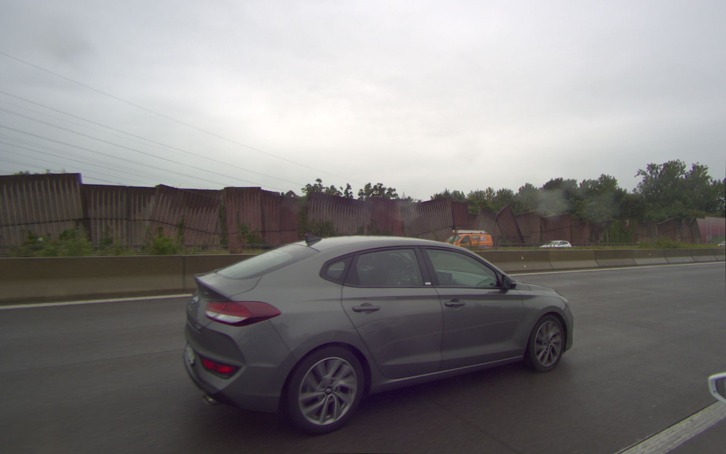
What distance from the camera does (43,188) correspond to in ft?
78.3

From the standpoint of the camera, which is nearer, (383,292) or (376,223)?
(383,292)

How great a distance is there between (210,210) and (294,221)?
6.97 m

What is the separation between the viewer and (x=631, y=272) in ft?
45.0

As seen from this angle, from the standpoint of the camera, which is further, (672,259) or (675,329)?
(672,259)

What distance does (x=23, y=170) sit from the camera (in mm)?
28637

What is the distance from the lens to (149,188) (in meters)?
27.1

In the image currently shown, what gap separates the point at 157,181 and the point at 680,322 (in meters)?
29.6

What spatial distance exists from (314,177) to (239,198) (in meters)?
12.1

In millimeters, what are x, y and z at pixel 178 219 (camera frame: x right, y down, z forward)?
(-13911, -752, 27638)

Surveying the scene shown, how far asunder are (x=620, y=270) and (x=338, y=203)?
23.8m

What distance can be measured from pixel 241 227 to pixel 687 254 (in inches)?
1210

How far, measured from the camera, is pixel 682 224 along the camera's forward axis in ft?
237

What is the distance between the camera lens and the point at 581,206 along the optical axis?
67215 mm

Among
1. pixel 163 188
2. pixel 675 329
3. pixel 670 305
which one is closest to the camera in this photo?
pixel 675 329

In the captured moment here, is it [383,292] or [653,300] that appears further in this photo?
[653,300]

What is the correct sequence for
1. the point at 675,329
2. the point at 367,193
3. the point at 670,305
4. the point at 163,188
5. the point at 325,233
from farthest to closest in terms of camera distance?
the point at 367,193 → the point at 325,233 → the point at 163,188 → the point at 670,305 → the point at 675,329

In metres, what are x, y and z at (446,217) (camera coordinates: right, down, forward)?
(8.91, -1.33, 41.13)

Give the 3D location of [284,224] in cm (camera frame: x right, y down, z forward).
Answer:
(-701, -44, 3215)

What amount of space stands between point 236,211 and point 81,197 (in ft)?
32.9

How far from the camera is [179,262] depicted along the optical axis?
2632 millimetres

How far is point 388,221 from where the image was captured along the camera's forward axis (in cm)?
3752

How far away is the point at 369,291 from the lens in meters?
3.04
